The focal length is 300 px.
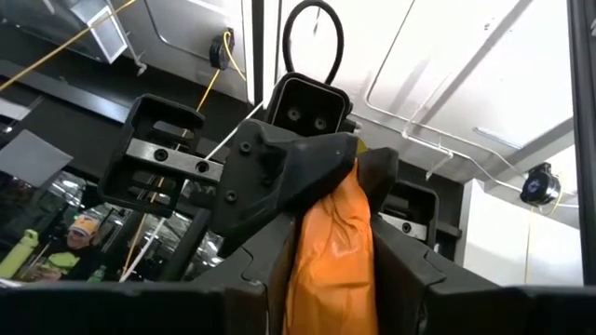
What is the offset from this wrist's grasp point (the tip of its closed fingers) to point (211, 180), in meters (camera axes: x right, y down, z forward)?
(-0.054, -0.014, 0.039)

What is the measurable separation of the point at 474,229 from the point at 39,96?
431.3 centimetres

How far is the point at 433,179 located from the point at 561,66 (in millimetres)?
1520

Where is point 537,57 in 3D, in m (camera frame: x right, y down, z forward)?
(1.331, -0.635, 1.672)

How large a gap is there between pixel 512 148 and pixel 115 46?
3574mm

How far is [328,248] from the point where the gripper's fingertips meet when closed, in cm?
2.6

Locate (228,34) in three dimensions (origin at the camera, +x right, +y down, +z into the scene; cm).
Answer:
(-57.3, -107.8, 238.9)

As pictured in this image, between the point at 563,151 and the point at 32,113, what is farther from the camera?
the point at 32,113

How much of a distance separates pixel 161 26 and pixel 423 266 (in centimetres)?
304.8

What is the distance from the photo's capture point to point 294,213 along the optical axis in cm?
10.1

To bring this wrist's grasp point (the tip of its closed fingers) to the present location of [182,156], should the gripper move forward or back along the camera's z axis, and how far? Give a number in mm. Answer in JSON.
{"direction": "forward", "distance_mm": 44}

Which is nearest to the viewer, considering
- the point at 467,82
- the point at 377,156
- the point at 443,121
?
the point at 377,156

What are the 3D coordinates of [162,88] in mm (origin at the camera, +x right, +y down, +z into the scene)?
(-1388, -819, 3015)

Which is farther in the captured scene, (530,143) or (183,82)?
(183,82)

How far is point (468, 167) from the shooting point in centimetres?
276.3

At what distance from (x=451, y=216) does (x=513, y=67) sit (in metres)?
1.582

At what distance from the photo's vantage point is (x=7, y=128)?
8.500 feet

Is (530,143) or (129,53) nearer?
(530,143)

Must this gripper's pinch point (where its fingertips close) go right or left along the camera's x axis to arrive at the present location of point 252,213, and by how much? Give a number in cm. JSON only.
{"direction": "left", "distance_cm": 3.0}

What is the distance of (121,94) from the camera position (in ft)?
9.689

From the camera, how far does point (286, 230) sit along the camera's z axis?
0.280 ft

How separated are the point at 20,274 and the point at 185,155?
2.209 m

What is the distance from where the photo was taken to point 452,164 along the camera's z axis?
9.200 feet

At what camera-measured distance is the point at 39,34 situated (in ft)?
9.565

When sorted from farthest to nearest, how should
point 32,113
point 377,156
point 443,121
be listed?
1. point 32,113
2. point 443,121
3. point 377,156

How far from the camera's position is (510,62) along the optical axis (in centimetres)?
175.2

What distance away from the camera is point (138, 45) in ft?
9.438
